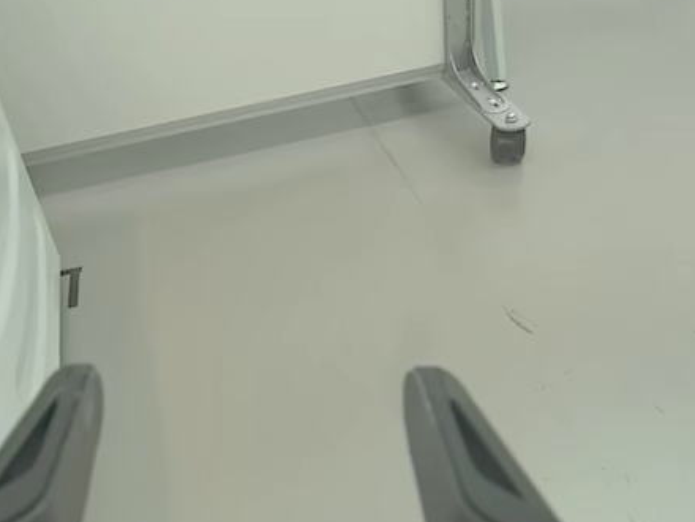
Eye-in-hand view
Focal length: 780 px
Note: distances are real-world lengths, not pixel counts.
Distance from pixel 509,24 to pixel 348,234? 68.1 centimeters
Camera distance of pixel 305,408? 72.8 centimeters
What's the distance from my viewpoint to pixel 509,24? 147.2 centimeters
Where along the depth axis is pixel 348,234, counting from the camera? 97.1 centimeters
For this image, determine the depth of pixel 255,521. 62.1 centimeters
